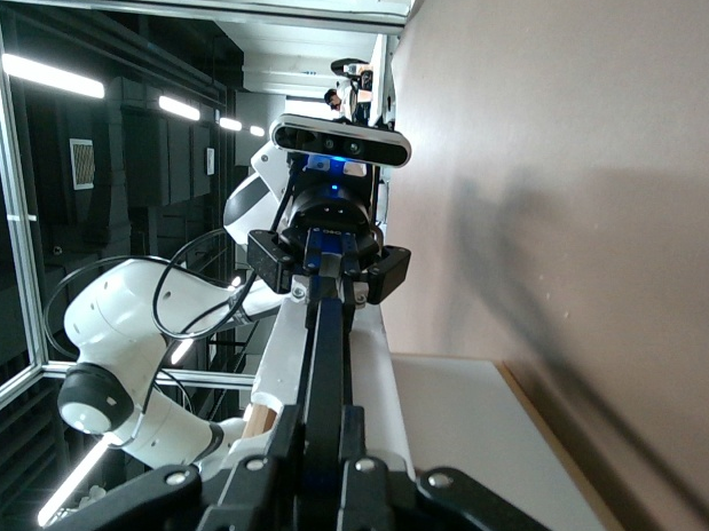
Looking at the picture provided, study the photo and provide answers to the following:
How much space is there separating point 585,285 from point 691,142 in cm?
10.4

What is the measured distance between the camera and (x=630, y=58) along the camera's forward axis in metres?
0.249

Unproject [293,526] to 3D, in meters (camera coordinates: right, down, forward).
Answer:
(-0.017, 0.075, 0.124)

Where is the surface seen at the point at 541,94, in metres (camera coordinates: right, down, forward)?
(0.152, -0.139, 0.360)

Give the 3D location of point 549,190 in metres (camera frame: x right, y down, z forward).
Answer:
(0.148, -0.057, 0.338)

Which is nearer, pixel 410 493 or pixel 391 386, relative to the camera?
pixel 410 493

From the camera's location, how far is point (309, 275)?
0.290 meters

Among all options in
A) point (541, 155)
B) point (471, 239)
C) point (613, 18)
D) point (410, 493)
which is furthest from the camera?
point (471, 239)

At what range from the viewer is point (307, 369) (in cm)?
21.7

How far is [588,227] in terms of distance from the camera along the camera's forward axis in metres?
0.281

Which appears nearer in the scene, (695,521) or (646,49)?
(695,521)

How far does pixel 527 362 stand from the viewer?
0.353 metres

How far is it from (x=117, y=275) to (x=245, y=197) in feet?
0.690

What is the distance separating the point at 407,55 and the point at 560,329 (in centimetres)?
107.3

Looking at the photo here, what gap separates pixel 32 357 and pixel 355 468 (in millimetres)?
1741

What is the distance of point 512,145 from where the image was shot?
414mm

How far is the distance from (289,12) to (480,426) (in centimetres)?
128.0

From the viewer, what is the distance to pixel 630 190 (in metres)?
0.241

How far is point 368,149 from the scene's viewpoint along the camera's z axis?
0.328 metres

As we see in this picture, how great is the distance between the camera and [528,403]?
330mm

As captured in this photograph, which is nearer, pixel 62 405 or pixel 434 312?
pixel 62 405

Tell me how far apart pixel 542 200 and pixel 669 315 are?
0.520ft

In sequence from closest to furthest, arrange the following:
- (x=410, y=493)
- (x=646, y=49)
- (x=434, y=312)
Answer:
(x=410, y=493) → (x=646, y=49) → (x=434, y=312)
